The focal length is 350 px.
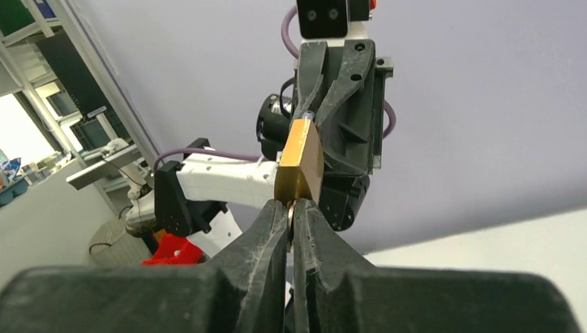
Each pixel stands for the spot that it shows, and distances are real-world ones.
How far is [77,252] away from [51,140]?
95.9 cm

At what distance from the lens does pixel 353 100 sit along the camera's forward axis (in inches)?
9.98

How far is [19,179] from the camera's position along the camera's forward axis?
2383mm

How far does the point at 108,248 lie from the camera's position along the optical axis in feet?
8.477

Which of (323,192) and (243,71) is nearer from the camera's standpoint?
(323,192)

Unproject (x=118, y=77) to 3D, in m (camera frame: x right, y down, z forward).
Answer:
(-0.372, -0.189, 0.740)

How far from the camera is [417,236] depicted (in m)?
0.846

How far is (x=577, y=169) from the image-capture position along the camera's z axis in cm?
72.1

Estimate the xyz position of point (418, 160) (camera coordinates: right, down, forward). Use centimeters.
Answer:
(27.1, -1.3, 75.2)

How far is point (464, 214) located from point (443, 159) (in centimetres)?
15.4

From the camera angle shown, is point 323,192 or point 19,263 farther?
point 19,263

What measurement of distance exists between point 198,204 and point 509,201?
67.5cm

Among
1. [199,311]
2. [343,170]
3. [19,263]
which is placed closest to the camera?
[199,311]

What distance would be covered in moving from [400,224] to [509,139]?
0.299 m

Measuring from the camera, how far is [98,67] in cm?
71.4

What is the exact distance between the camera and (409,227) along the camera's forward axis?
83.6 centimetres

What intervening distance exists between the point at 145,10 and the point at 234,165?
43.1cm

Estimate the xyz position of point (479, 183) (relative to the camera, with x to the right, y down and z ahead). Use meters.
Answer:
(0.409, 0.038, 0.761)

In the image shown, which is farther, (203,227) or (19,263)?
(19,263)

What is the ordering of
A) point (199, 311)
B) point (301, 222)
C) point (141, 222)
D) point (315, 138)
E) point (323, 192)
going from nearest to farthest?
point (199, 311)
point (301, 222)
point (315, 138)
point (323, 192)
point (141, 222)

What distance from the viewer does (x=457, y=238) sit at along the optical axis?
768 millimetres

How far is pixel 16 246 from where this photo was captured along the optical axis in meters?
2.189

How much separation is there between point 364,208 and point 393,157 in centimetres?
14.6
